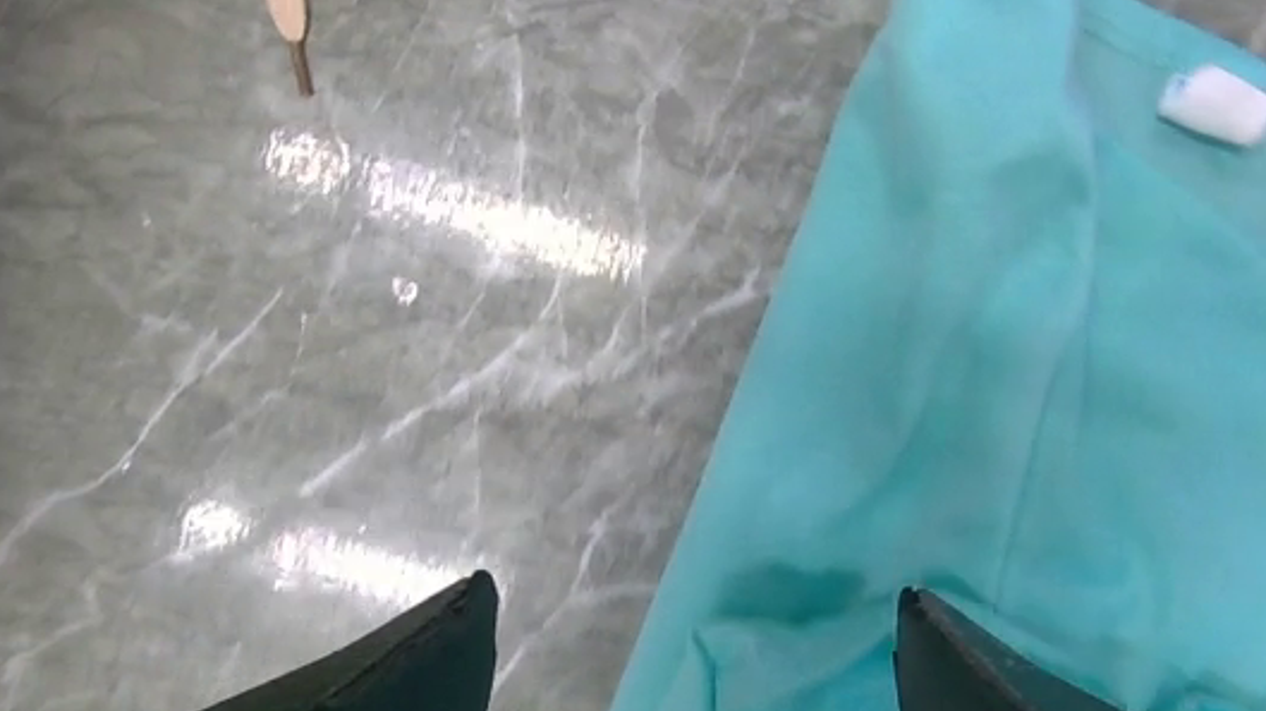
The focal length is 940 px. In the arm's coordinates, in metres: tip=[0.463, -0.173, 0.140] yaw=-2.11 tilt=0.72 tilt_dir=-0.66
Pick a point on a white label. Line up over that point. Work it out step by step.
White label: pixel (1209, 104)
Spot straight below the gripper: (667, 480)
Offset right in the image ≈ 0.147 m
Offset up in the image ≈ 0.107 m
Image right, in the arm's axes = (cos(yaw), sin(yaw)) = (cos(-2.11), sin(-2.11)) = (-0.513, -0.858)
Image up, in the arm's axes = (-sin(yaw), cos(yaw)) = (0.858, -0.513)
Move = offset right × image right + offset up × image up = 0.147 × (-0.513, -0.858) + 0.107 × (0.858, -0.513) = (0.016, -0.181) m
Goal = tip + move = (0.463, -0.173) + (0.016, -0.181) = (0.479, -0.354) m
Distance to move = √(0.016² + (-0.181)²) = 0.182 m
Lined up to begin with (within 0.02 m)? 0.182 ≥ 0.02, so no
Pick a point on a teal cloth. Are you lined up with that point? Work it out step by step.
Teal cloth: pixel (1125, 381)
Spot straight below the gripper: (667, 480)
Offset right in the image ≈ 0.136 m
Offset up in the image ≈ 0.030 m
Image right, in the arm's axes = (cos(yaw), sin(yaw)) = (cos(-2.11), sin(-2.11)) = (-0.513, -0.858)
Image up, in the arm's axes = (-sin(yaw), cos(yaw)) = (0.858, -0.513)
Move = offset right × image right + offset up × image up = 0.136 × (-0.513, -0.858) + 0.030 × (0.858, -0.513) = (-0.044, -0.132) m
Goal = tip + move = (0.463, -0.173) + (-0.044, -0.132) = (0.419, -0.305) m
Distance to move = √((-0.044)² + (-0.132)²) = 0.139 m
Lined up (within 0.02 m)? 0.139 ≥ 0.02, so no
